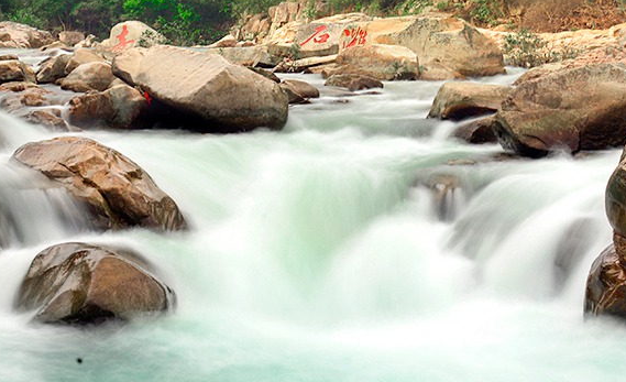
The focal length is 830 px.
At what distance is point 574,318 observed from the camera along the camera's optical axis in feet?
17.2

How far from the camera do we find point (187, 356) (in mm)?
4634

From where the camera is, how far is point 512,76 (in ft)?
53.5

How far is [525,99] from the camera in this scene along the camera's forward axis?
806cm

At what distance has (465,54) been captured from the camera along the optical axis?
16.7m

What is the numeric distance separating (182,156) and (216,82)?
1.25 m

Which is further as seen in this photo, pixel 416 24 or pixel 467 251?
pixel 416 24

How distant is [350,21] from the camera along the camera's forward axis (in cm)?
2319

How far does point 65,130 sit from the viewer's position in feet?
31.5

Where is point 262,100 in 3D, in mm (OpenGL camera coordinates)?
(-590, 1052, -9603)

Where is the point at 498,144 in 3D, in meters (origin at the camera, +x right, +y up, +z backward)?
(2.00, 0.50, -8.90)

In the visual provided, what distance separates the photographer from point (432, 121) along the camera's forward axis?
10358 mm

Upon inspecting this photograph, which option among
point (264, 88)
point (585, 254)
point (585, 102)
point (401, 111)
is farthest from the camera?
point (401, 111)

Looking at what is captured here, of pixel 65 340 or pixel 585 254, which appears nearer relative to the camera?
pixel 65 340

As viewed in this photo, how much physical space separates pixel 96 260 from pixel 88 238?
118cm

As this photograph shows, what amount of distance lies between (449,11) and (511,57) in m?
7.79

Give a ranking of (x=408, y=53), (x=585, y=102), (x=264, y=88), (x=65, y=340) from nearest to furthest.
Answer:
(x=65, y=340), (x=585, y=102), (x=264, y=88), (x=408, y=53)

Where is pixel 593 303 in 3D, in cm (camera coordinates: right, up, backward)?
(175, -70, -518)

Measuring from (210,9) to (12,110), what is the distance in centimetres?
3491

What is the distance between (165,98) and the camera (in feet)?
30.9

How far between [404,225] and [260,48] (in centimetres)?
1381

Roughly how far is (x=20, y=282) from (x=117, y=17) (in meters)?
47.4
